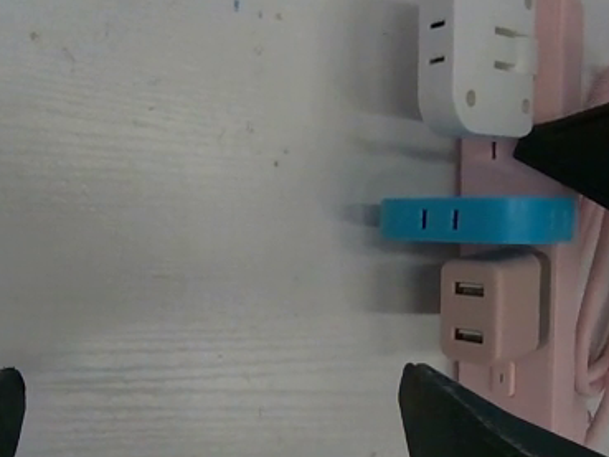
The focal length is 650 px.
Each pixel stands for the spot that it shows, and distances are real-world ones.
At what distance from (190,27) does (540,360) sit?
19.8cm

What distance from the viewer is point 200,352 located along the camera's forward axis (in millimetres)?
250

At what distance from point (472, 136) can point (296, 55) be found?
77 millimetres

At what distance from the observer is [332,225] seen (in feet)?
0.905

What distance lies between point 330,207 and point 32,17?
13.5cm

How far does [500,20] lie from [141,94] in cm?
13.8

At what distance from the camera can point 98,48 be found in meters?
0.228

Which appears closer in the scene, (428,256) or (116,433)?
(116,433)

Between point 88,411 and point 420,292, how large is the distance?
0.507ft

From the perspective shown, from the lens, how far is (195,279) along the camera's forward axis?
24.8 cm

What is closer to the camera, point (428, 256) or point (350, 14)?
point (350, 14)

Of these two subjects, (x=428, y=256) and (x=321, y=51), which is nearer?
(x=321, y=51)

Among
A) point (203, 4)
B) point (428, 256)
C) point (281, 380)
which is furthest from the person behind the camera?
point (428, 256)

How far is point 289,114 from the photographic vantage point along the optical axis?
26.4 cm

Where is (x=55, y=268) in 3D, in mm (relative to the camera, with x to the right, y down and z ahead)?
(-89, 14, 223)

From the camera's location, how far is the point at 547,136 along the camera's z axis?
264 millimetres

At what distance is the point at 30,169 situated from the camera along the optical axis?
21.8 centimetres

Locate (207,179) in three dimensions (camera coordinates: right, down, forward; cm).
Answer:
(-3.8, -1.9, 24.8)

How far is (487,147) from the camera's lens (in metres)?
0.285

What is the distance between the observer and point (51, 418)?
224 mm

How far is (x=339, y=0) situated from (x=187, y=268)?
0.417ft

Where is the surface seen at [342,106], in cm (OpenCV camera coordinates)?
(1.5, -5.1, 27.6)

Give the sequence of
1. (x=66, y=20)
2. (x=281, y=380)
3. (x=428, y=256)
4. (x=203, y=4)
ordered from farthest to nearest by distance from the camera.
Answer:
(x=428, y=256), (x=281, y=380), (x=203, y=4), (x=66, y=20)
